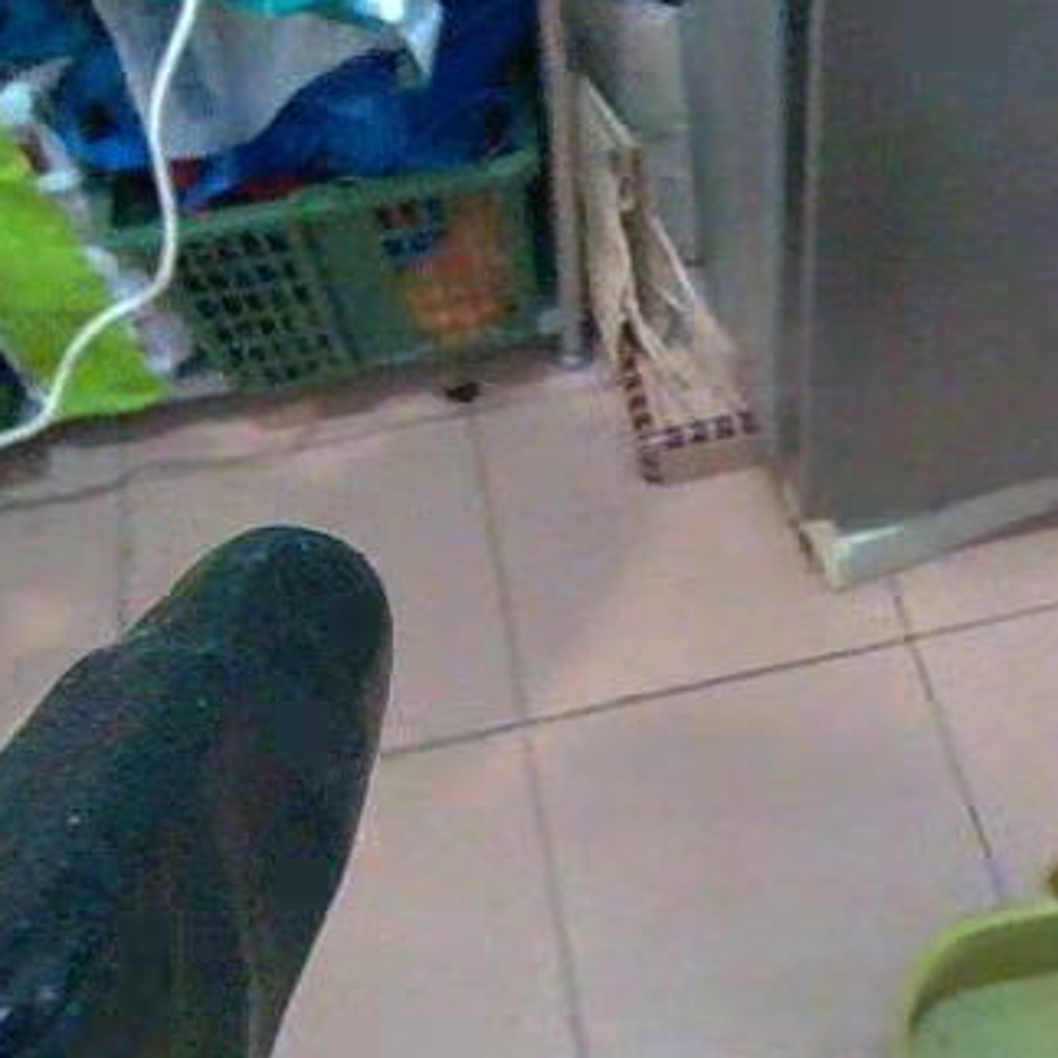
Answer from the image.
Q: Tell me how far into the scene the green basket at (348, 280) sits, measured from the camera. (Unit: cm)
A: 95.0cm
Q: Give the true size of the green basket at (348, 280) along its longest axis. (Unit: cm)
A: 25.5cm
